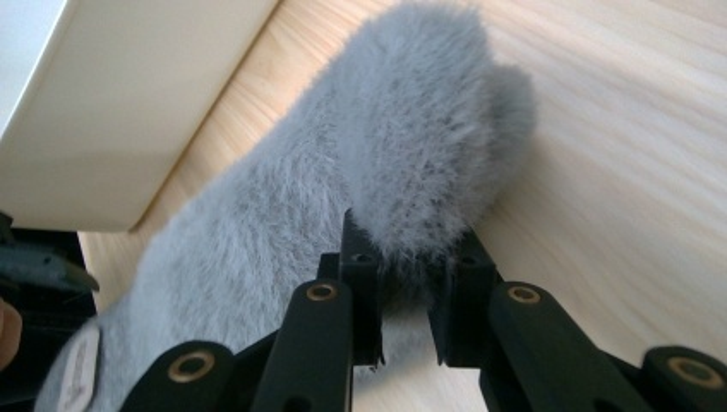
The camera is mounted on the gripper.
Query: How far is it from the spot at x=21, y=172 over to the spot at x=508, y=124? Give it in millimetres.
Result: around 244 mm
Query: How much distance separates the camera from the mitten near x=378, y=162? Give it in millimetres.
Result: around 91 mm
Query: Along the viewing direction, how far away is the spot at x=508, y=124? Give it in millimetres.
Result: around 97 mm
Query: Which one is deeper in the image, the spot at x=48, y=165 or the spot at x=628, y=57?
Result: the spot at x=48, y=165
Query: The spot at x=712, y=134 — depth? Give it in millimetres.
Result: around 105 mm
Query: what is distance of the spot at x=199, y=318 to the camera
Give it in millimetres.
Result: around 147 mm
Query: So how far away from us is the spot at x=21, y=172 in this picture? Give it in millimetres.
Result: around 199 mm
